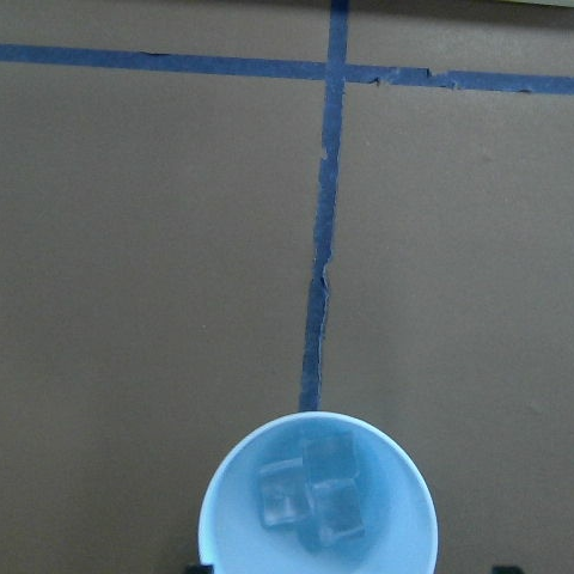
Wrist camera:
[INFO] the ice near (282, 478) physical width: 2cm
